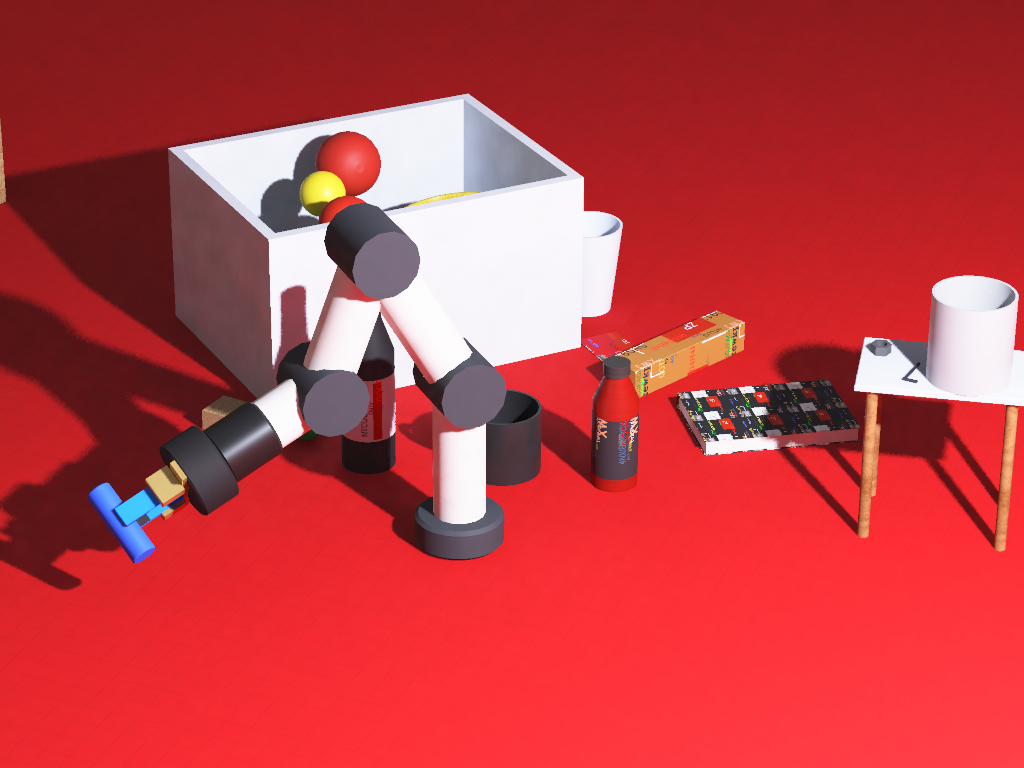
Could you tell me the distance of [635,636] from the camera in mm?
3111

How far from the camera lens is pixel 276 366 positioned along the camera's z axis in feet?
11.526

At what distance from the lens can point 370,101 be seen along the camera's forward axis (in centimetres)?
441.7

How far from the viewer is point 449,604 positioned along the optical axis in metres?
3.164

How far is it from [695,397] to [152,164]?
1008mm

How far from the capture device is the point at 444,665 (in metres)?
3.059

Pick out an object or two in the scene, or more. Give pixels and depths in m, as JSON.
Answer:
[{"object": "nut", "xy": [881, 347], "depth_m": 3.266}, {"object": "book", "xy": [767, 417], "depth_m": 3.505}]

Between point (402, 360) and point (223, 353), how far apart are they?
0.221m

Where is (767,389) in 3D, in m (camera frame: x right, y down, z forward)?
(0.295, 0.006, 3.568)

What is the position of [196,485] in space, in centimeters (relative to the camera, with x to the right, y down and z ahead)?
(-31.5, 10.1, 308.4)

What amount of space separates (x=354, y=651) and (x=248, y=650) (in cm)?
10.6

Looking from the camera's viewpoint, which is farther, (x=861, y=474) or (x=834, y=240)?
(x=834, y=240)

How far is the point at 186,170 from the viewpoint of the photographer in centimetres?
363.6

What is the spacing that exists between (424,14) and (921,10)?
0.768 metres

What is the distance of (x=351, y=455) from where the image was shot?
3.410m

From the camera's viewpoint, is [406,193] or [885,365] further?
[406,193]

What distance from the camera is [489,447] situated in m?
3.373

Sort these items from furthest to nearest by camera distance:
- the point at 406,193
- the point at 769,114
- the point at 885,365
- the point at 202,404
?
the point at 769,114 > the point at 406,193 > the point at 202,404 > the point at 885,365
